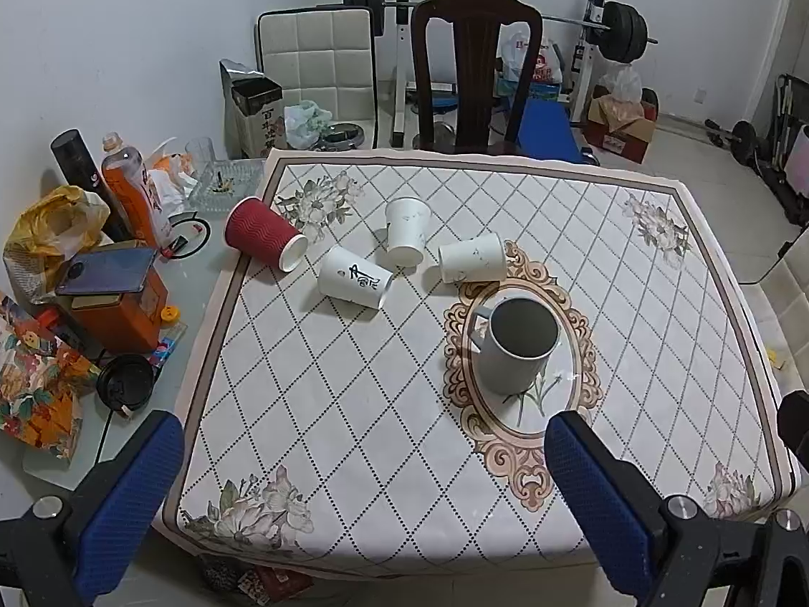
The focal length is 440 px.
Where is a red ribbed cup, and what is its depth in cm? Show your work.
Location: (264, 233)
Edges: (230, 212), (298, 261)
Size in pixels = sqrt((298 - 230)^2 + (261 - 212)^2) = 84 px
Physical size ≈ 12.7 cm
Depth = focal length * physical size / size in pixels = 440 * 12.7 / 84 = 66.5 cm
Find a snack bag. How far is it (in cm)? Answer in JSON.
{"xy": [15, 373], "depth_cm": 42.9}
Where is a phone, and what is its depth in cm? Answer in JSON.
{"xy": [108, 276], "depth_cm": 51.1}
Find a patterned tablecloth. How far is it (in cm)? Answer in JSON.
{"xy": [359, 408], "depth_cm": 51.9}
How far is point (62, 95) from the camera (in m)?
0.549
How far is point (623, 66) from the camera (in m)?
1.773
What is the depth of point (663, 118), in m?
2.269
